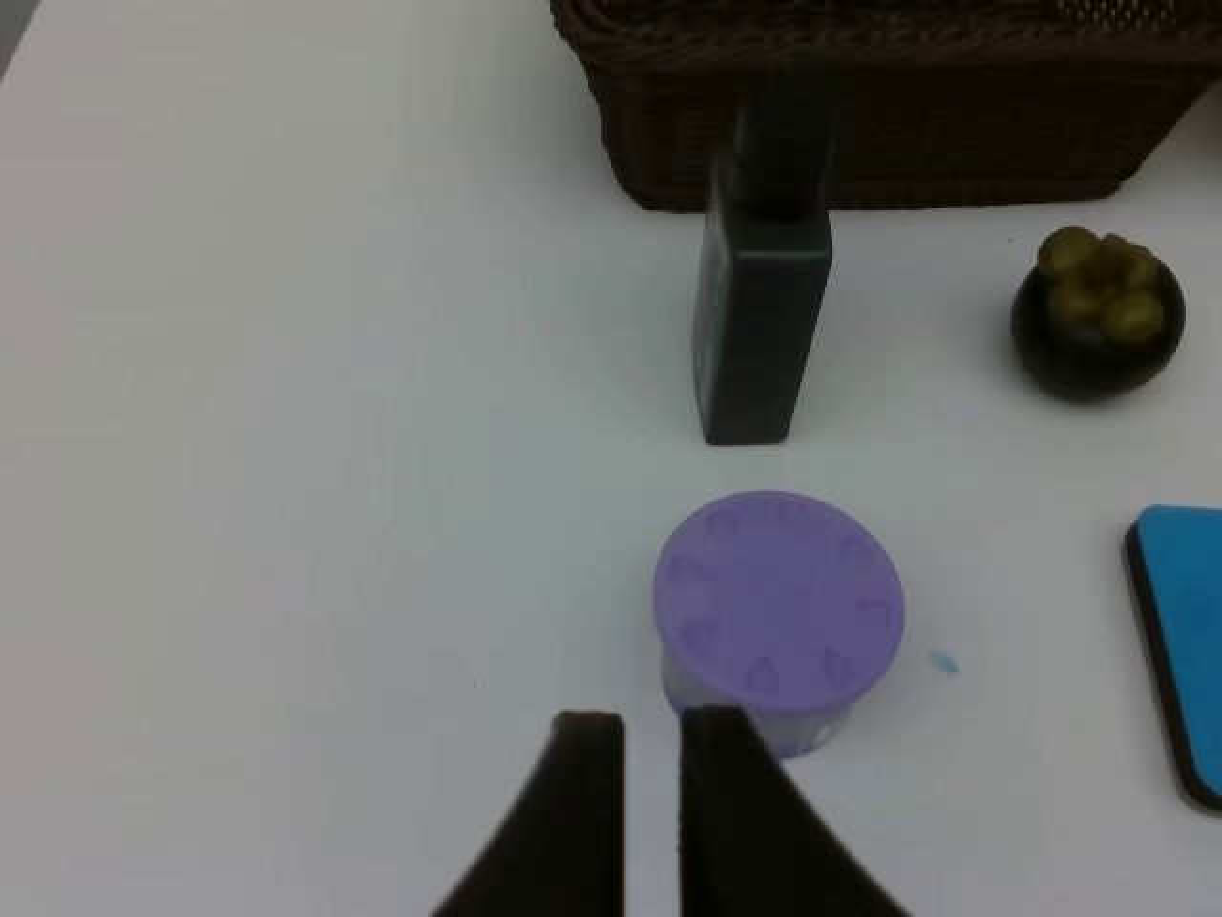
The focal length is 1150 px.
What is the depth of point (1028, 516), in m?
0.43
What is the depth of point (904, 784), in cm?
37.2
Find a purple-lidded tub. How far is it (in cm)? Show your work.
Position in the image: (778, 600)
Opposite edges: (658, 566), (887, 667)
Span in the image = sqrt((887 - 658)^2 + (667 - 566)^2) = 250 px
Actual span ≈ 7.4 cm
Depth = focal length * actual span / span in the image = 1150 * 7.4 / 250 = 34.0 cm
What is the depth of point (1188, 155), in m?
0.56
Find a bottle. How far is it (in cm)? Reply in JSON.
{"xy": [766, 262], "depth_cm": 36.9}
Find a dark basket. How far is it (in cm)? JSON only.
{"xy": [974, 104], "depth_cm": 46.6}
